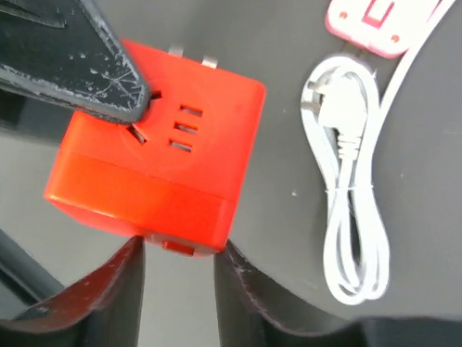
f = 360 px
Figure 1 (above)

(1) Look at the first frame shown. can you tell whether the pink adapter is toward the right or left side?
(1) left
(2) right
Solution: 2
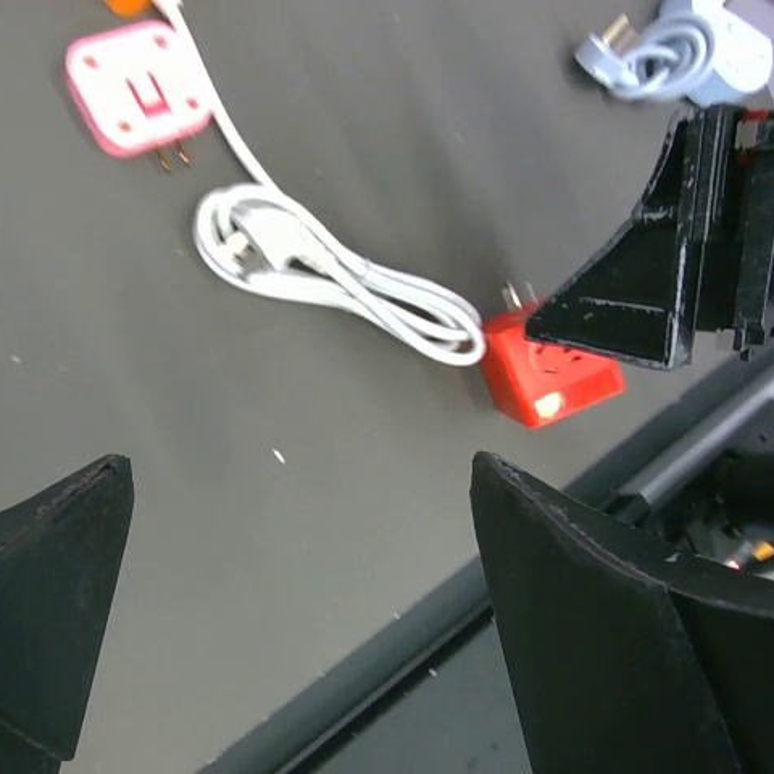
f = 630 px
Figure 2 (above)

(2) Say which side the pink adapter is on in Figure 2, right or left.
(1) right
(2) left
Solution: 2
